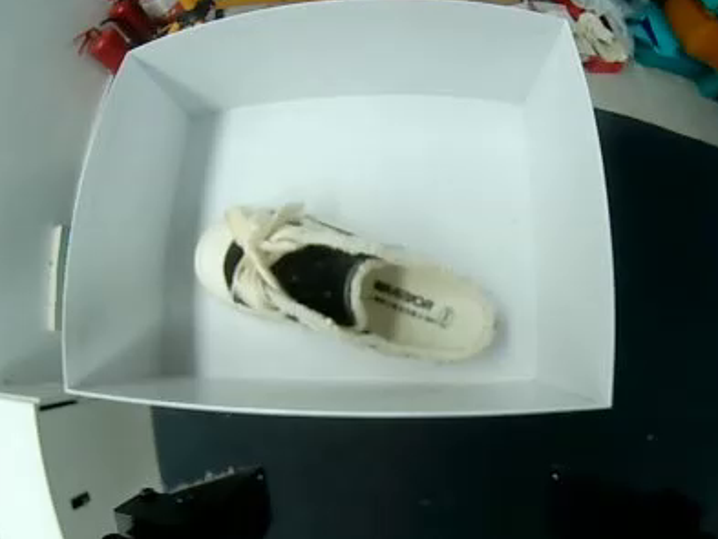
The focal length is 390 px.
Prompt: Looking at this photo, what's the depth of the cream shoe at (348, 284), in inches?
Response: 10.6 in

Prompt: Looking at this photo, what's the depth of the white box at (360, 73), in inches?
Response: 13.7 in

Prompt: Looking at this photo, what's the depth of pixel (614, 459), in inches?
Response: 11.5 in

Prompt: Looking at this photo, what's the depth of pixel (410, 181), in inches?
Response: 14.1 in

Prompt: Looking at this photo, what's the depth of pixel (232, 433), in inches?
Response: 13.2 in

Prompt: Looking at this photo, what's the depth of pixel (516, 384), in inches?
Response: 11.5 in

